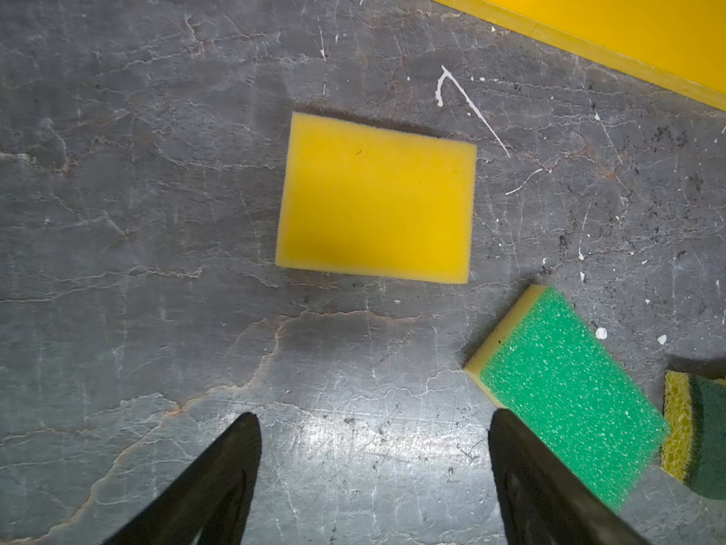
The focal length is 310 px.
[request] If you cropped rows off the bottom of the photo one at a time, which of the yellow sponge near <375, 197> or the bright green sponge near <564, 396> would disappear first?
[reply] The bright green sponge
[request] If someone named the wrong side of the yellow sponge near <375, 197> for the bright green sponge near <564, 396> from the camera's view, which side would a correction say: left or right?
[reply] Right
[request] In a mirrored, selfie-style preview of this shot, which way from the bright green sponge near <564, 396> is the yellow sponge near <375, 197>: left or right?
[reply] Right
